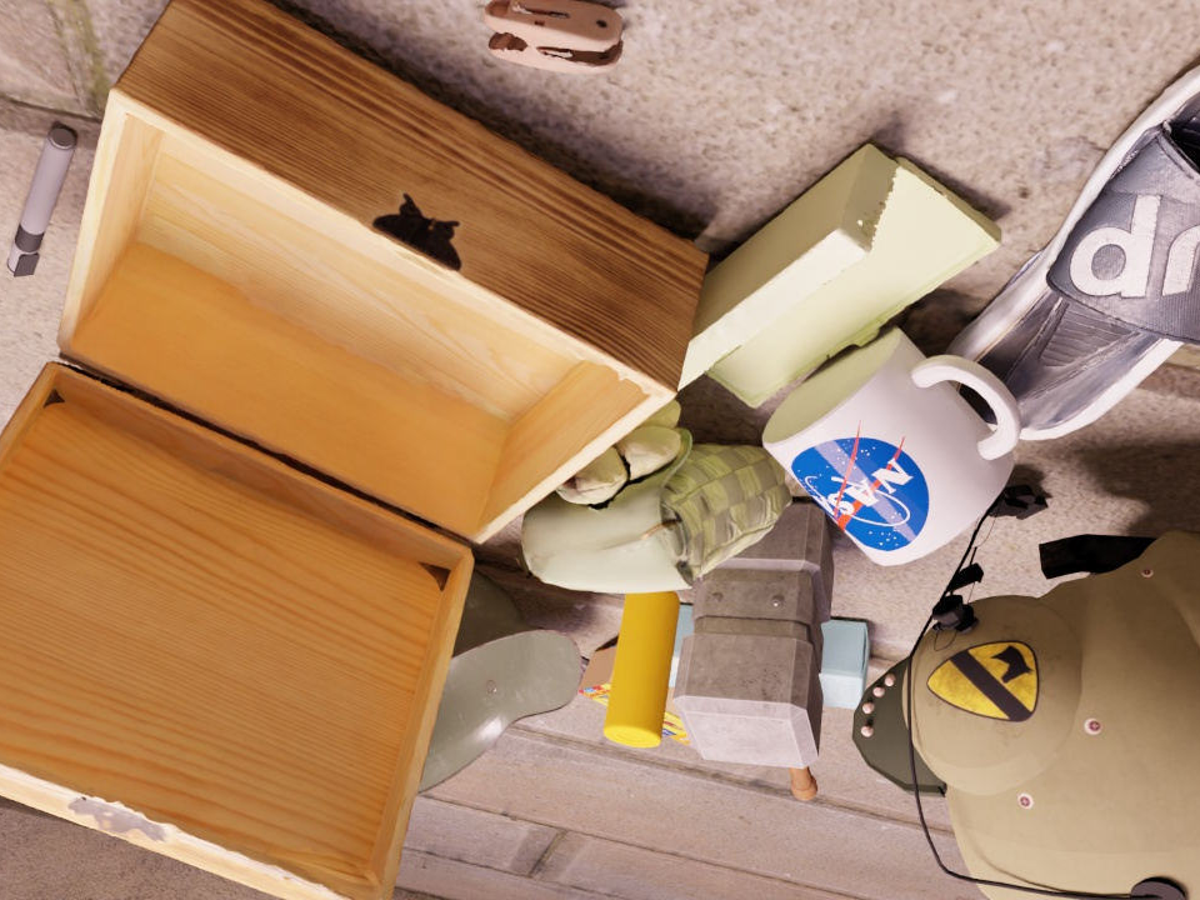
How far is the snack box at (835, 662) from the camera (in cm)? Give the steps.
Edges: (674, 645), (868, 666)
Physical size ≈ 16.3 cm
Apparent size = √((868 − 674)² + (666 − 645)²) = 195 px
Focal length ≈ 1150 px
Distance = focal length × physical size / apparent size = 1150 × 16.3 / 195 = 96.1 cm
